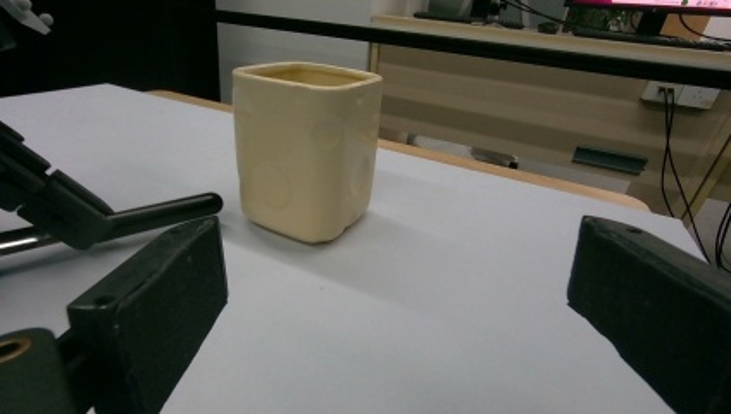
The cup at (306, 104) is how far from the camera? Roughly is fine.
211 mm
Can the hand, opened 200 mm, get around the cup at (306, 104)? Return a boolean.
true
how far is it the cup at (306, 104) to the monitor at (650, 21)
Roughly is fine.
1666 mm
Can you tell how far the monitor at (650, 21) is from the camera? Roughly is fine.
1336 mm
